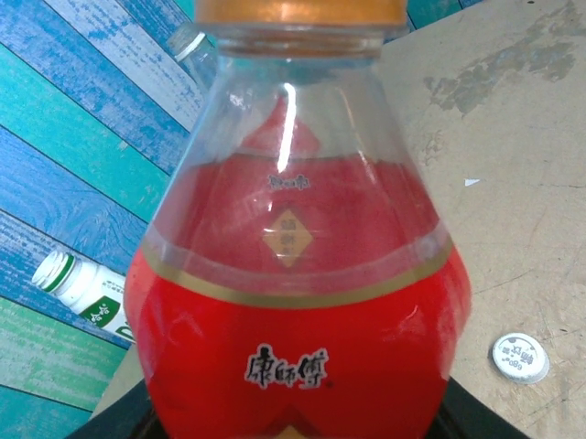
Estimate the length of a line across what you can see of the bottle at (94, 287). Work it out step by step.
Physical size ≈ 5.1 cm
Endpoints: (80, 314), (106, 267)
Size in the image = √((106 − 80)² + (314 − 267)²) = 54 px
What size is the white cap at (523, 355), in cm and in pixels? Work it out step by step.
Physical size ≈ 3.0 cm
Endpoints: (504, 375), (537, 342)
Size in the image = √((537 − 504)² + (375 − 342)²) = 47 px
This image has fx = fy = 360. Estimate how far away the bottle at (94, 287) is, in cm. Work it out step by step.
Distance = focal length × physical size / size in the image = 360 × 5.1 / 54 = 34.0 cm
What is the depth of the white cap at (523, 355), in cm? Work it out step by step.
Distance = focal length × physical size / size in the image = 360 × 3.0 / 47 = 23.0 cm
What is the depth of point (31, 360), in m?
0.484
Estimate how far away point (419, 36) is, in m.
0.565
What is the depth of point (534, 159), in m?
0.314
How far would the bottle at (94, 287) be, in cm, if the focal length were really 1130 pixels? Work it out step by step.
Distance = focal length × physical size / size in the image = 1130 × 5.1 / 54 = 106.7 cm
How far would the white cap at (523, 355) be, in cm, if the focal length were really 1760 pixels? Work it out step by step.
Distance = focal length × physical size / size in the image = 1760 × 3.0 / 47 = 112.3 cm
